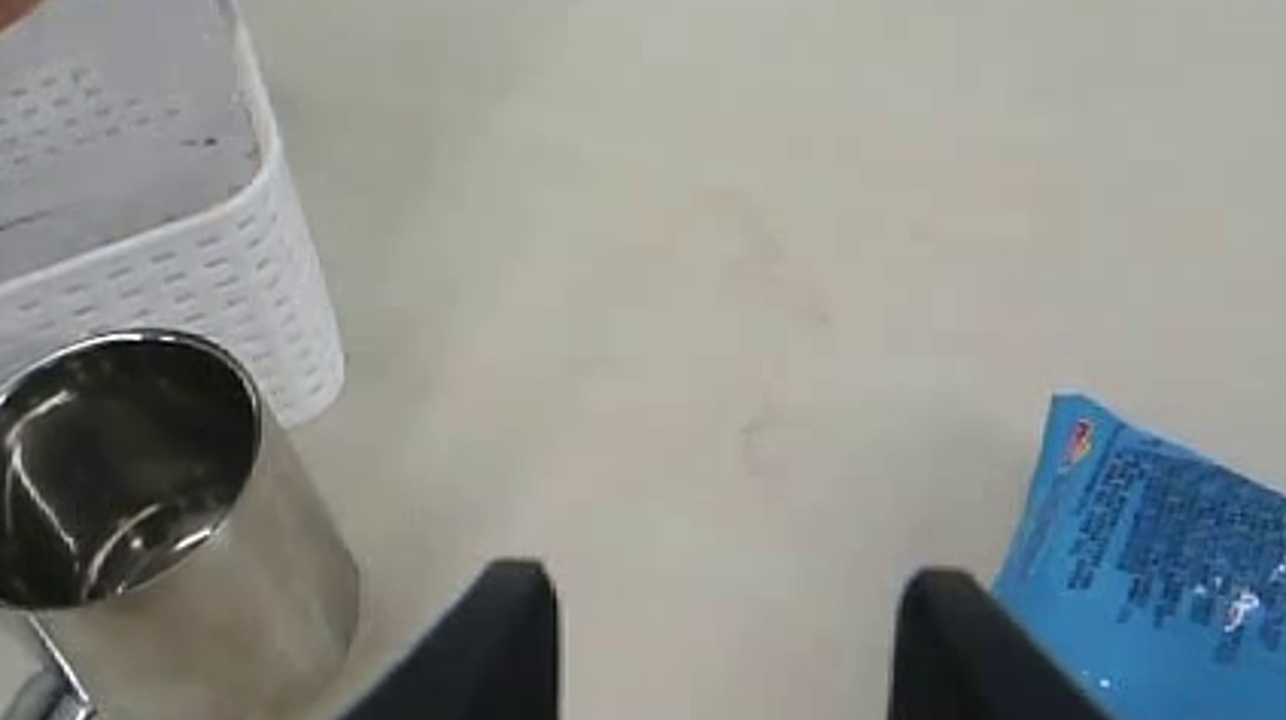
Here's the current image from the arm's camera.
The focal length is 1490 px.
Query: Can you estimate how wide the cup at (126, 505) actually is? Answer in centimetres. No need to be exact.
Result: 6cm
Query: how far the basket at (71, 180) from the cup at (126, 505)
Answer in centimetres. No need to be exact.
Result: Around 15cm.
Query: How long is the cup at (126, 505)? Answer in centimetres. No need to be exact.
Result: Estimated 10cm.
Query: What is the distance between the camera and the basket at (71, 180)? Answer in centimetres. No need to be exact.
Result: Estimated at 46cm.
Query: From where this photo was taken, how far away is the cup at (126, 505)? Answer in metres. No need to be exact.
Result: It's 0.35m away.
